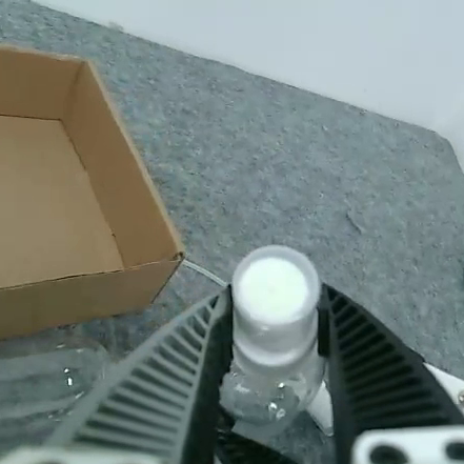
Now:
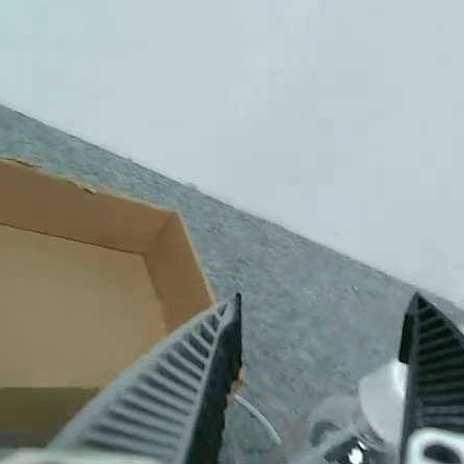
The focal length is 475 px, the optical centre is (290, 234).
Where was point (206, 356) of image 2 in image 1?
on the gripper
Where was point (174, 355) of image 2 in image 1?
on the gripper
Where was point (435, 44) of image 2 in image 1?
out of view
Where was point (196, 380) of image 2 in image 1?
on the gripper
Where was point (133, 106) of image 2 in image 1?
out of view
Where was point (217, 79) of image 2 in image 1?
out of view
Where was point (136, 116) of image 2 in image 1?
out of view
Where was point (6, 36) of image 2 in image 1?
out of view
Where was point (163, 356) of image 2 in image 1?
on the gripper
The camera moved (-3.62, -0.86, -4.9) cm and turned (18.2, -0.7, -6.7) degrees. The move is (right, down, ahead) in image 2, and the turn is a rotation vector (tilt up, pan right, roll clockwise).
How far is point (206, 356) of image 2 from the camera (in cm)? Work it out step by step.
In image 1: it moves with the camera, so can't triangulate
Depth by eye ≈ 9.9 cm
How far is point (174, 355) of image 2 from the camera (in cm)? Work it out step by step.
In image 1: it moves with the camera, so can't triangulate
Depth by eye ≈ 9.7 cm
